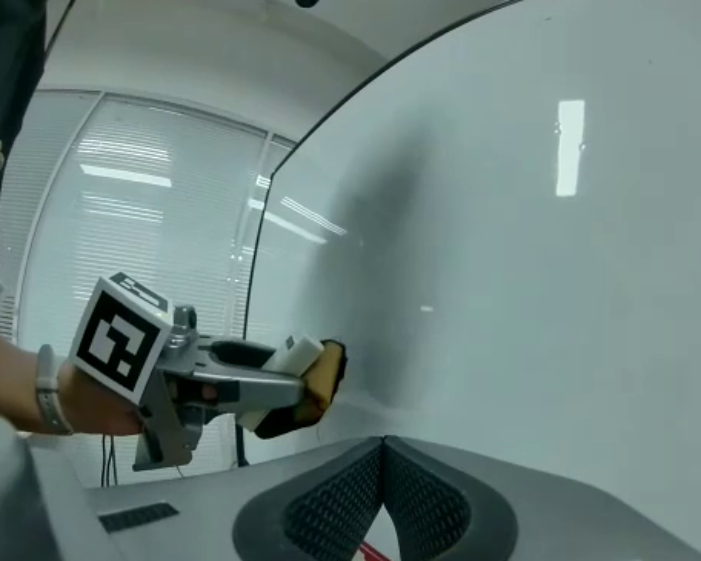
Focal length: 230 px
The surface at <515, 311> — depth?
It's 147 millimeters away.
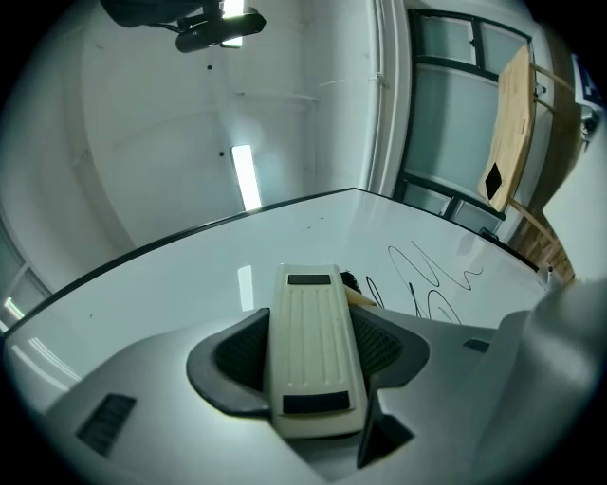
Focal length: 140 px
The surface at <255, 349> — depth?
It's 76 millimeters away.
